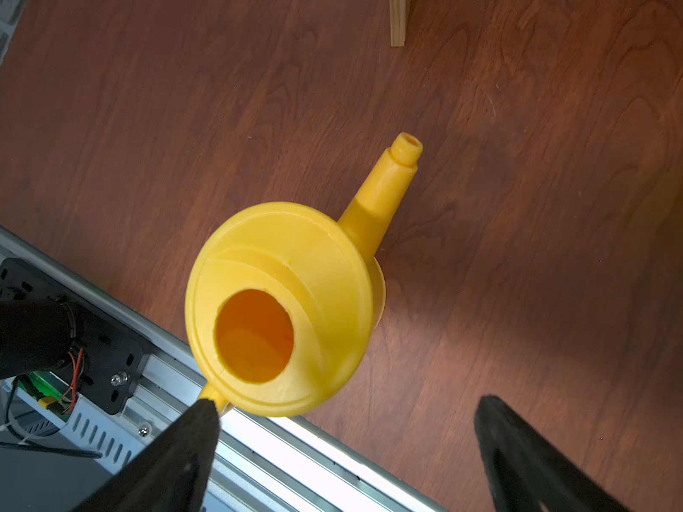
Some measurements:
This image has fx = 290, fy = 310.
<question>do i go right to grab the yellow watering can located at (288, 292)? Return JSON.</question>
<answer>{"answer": false}</answer>
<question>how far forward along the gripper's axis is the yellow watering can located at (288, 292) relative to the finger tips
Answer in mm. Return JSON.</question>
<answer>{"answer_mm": 48}</answer>
